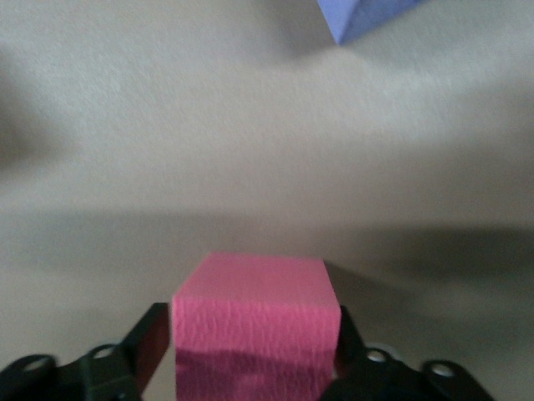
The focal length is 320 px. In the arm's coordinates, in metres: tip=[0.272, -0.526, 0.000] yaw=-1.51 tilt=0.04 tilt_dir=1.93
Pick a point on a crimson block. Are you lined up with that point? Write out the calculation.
Crimson block: at (254, 330)
Spot straight below the gripper: (249, 326)
Offset right in the picture ~ 0.007 m
Offset up in the picture ~ 0.024 m
Picture right, in the arm's axes = (cos(yaw), sin(yaw)) = (cos(-1.51), sin(-1.51)) = (0.061, -0.998)
Picture up, in the arm's axes = (-sin(yaw), cos(yaw)) = (0.998, 0.061)
Move = offset right * picture right + offset up * picture up = 0.007 * (0.061, -0.998) + 0.024 * (0.998, 0.061) = (0.024, -0.006) m
New position = tip + move = (0.272, -0.526) + (0.024, -0.006) = (0.296, -0.532) m
Distance to move = sqrt(0.024**2 + (-0.006)**2) = 0.025 m
Lined up (within 0.02 m)? 0.025 >= 0.02, so no
